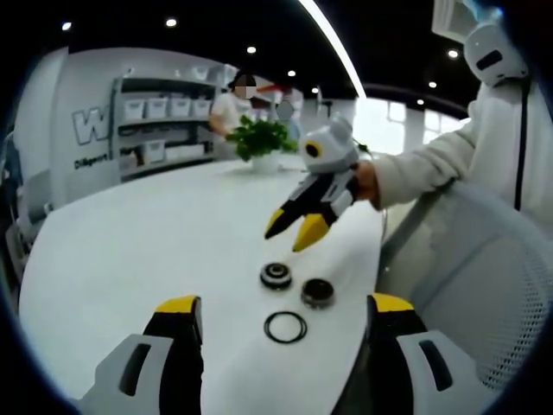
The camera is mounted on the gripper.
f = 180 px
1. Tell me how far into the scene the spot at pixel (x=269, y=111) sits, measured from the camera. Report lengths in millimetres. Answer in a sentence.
The distance from the camera to the spot at pixel (x=269, y=111) is 3402 millimetres.
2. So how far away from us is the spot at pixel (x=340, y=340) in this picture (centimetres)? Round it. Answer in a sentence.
The distance from the camera to the spot at pixel (x=340, y=340) is 16 centimetres.
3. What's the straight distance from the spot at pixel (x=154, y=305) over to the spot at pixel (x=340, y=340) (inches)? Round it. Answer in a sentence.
Measured in 3D, the distance from the spot at pixel (x=154, y=305) to the spot at pixel (x=340, y=340) is 9 inches.
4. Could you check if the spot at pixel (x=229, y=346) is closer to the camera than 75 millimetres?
No.
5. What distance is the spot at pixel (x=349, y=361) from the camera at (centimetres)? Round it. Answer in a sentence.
In camera coordinates, the spot at pixel (x=349, y=361) has a depth of 13 centimetres.
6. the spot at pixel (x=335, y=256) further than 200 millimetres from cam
Yes.
